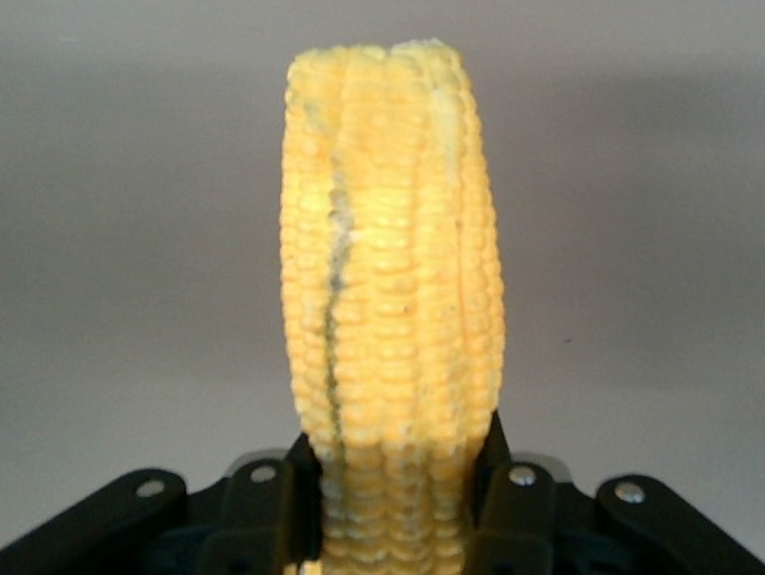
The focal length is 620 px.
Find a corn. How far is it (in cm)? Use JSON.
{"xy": [392, 287], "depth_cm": 11.5}
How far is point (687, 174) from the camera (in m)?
0.30
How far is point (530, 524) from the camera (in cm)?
9.6
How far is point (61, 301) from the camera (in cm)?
31.5
